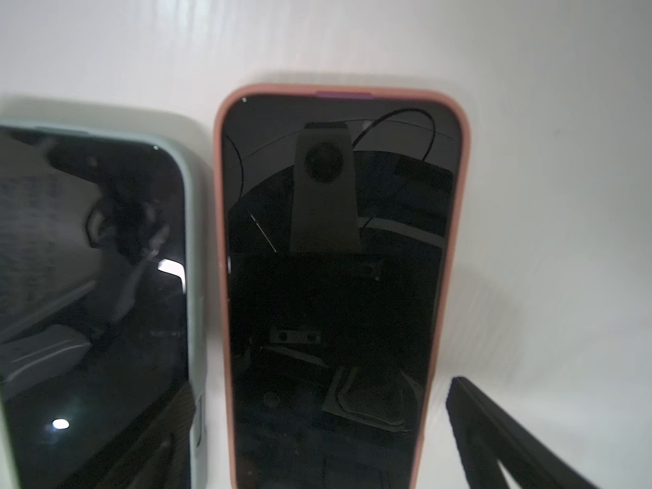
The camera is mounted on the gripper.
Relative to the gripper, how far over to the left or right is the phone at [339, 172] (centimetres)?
0.6 centimeters to the right
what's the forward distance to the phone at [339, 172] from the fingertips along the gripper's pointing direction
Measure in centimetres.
2.1 centimeters
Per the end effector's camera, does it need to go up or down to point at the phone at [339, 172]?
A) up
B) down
A
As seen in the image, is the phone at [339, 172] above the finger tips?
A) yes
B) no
A
